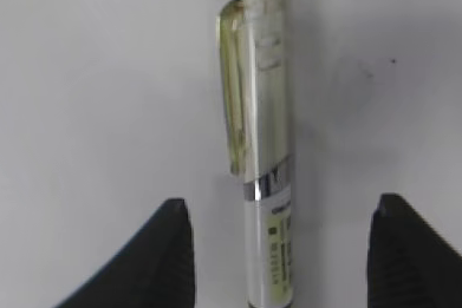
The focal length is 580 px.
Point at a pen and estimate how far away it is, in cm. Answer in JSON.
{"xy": [253, 20], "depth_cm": 12.5}
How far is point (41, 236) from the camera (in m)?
0.15
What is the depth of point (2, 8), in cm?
13.4
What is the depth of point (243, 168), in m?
0.14
